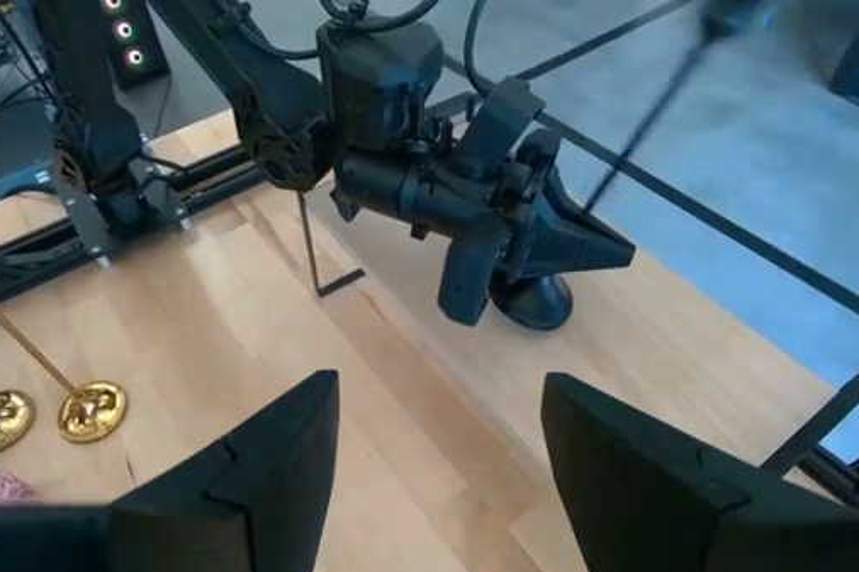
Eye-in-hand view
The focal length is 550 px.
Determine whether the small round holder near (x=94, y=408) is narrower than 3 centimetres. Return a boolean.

false

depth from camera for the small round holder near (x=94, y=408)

53.6 centimetres

